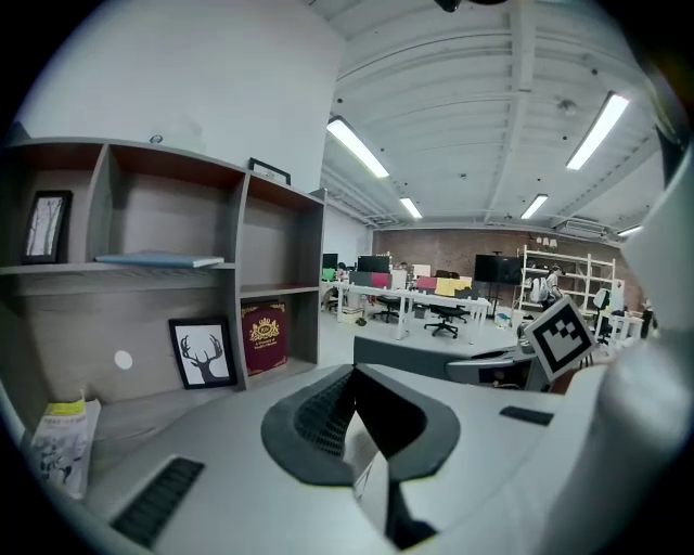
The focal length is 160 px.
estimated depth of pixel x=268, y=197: 43.2 centimeters
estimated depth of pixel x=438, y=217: 420.7 centimeters
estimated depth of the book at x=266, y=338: 46.5 centimeters
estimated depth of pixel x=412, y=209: 339.3 centimeters
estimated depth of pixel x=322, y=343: 217.2 centimeters
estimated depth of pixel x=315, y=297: 53.2 centimeters
